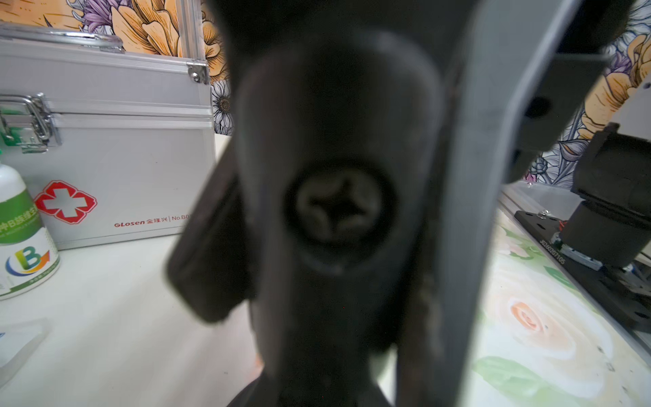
- forward reach from the jaw tips to the silver first-aid case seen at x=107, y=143: 13 centimetres
- shift to point the jaws at the silver first-aid case: left 18 centimetres and up 4 centimetres
